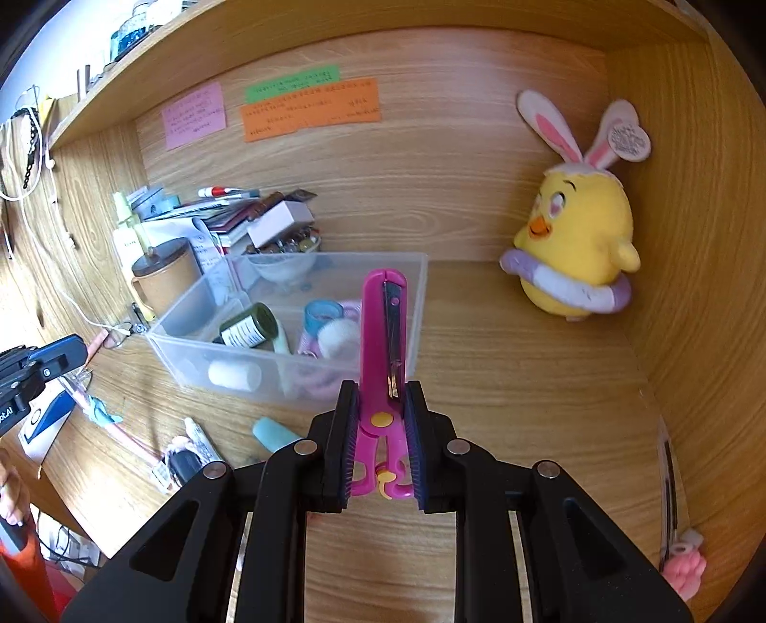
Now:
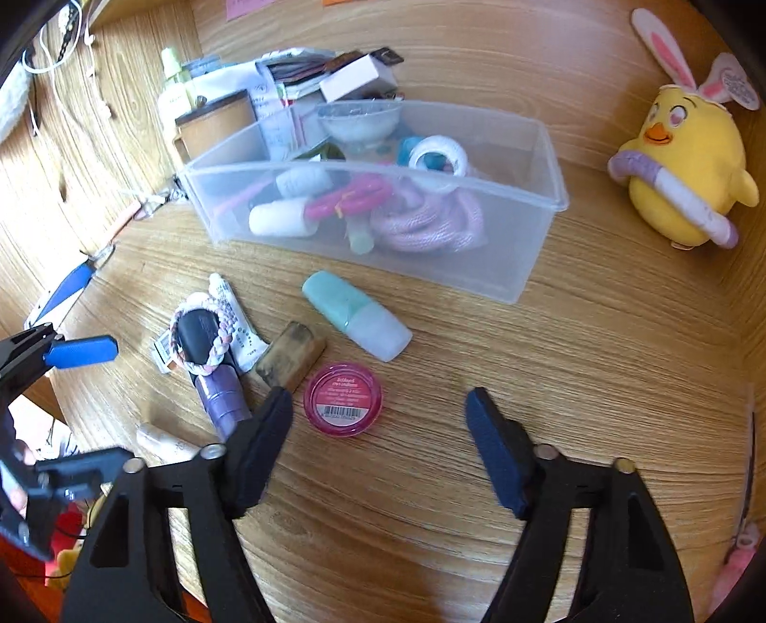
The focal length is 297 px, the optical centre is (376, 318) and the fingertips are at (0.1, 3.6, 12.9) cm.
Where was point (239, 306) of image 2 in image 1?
[211, 445]
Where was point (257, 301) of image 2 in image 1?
[223, 439]
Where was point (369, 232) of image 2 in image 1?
[293, 390]
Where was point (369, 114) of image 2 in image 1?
[290, 259]
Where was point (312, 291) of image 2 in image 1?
[259, 434]
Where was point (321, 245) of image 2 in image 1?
[262, 394]
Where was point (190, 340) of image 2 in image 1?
[182, 473]
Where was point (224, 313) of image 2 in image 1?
[201, 452]
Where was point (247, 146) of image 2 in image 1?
[195, 303]
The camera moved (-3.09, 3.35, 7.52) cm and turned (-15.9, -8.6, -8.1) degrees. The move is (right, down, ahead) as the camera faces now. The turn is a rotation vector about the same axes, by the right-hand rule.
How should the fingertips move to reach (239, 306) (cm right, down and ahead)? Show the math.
Match in image 1: (211, 445)
Lens distortion: too large to triangulate
Estimated depth: about 16.7 cm
Right of the camera: about -8.4 cm
Down from the camera: about -0.7 cm
Offset = (right, down, depth) - fingertips = (-8.4, -0.7, 16.7) - (0.1, 3.6, 12.9) = (-8.5, -4.3, 3.8) cm
Is that point where the fingertips would close? no
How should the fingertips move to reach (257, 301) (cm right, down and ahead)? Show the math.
Match in image 1: (223, 439)
Lens distortion: too large to triangulate
Estimated depth: about 18.3 cm
Right of the camera: about -7.8 cm
Down from the camera: about -1.1 cm
Offset = (right, down, depth) - fingertips = (-7.8, -1.1, 18.3) - (0.1, 3.6, 12.9) = (-7.9, -4.7, 5.4) cm
Is that point where the fingertips would close? no
